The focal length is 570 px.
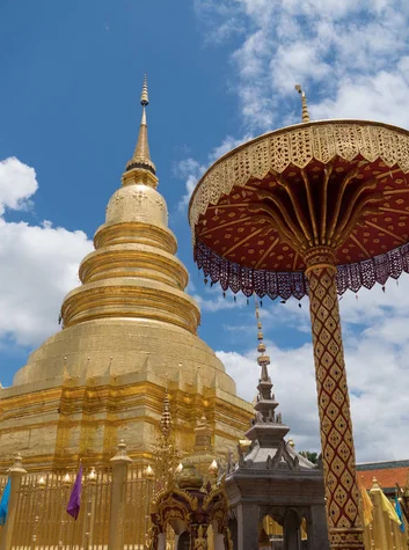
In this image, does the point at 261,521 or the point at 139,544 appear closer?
the point at 261,521

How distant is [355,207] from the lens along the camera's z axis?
7.29 m

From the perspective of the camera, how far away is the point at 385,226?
28.6ft

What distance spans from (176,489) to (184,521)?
34 cm

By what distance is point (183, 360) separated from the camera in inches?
820

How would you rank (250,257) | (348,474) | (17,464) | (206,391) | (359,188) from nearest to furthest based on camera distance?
(348,474)
(359,188)
(250,257)
(17,464)
(206,391)

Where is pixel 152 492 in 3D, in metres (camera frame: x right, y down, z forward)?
(-0.92, 3.86, 10.14)

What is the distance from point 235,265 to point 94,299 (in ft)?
45.5

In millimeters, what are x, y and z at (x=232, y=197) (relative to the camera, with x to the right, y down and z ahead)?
(375, -1045, 7709)

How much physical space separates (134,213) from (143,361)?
8.27 m

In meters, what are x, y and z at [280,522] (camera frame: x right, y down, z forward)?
(1.11, 3.59, 8.28)

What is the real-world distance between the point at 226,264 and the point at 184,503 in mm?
4570

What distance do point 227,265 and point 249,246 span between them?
0.64 m

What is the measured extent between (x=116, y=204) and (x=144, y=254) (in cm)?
383

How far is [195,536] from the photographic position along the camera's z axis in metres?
5.88

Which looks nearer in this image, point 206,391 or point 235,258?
point 235,258

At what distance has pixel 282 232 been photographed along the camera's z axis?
24.5ft

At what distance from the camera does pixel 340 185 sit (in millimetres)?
6994

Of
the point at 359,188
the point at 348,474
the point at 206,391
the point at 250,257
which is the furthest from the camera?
the point at 206,391

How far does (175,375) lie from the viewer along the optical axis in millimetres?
19774

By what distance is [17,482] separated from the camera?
11.5 metres

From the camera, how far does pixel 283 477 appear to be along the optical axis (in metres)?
7.06

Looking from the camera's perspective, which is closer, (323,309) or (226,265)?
(323,309)
